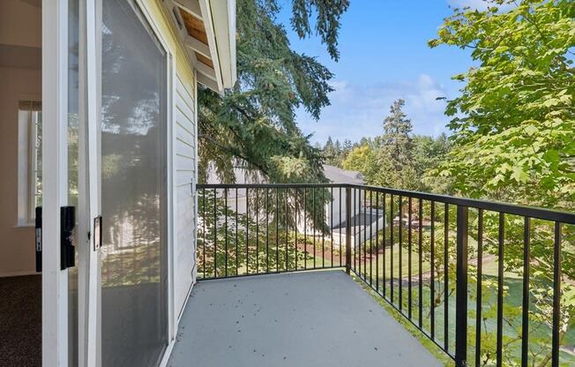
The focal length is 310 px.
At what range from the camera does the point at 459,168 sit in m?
5.80

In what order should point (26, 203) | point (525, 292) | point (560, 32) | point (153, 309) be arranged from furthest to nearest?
point (560, 32), point (26, 203), point (153, 309), point (525, 292)

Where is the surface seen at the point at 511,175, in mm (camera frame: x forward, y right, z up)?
(4414, 3221, 120)

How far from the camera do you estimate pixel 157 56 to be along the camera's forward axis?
1701 millimetres

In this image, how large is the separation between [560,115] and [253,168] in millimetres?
5108

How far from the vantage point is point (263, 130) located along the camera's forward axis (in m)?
5.58

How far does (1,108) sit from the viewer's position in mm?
3066

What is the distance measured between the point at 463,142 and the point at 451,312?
14.1 feet

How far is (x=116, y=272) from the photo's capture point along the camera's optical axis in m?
1.08

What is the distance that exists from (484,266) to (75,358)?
1075 centimetres

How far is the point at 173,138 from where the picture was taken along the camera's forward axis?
2057 mm

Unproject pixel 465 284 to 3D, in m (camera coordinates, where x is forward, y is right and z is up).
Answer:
(1.63, 0.94, -0.53)

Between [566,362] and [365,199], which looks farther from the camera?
[566,362]

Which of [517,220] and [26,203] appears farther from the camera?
[517,220]

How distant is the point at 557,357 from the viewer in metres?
1.19

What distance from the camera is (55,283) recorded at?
2.35ft

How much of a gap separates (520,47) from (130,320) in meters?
6.40

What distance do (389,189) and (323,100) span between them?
534cm

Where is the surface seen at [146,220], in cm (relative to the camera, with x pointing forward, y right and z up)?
(144, -66, -18)

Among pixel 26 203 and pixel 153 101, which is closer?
pixel 153 101

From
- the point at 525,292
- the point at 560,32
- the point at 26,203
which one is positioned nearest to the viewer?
the point at 525,292

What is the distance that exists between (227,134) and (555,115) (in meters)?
5.40

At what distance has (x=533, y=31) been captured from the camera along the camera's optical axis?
4.87 meters
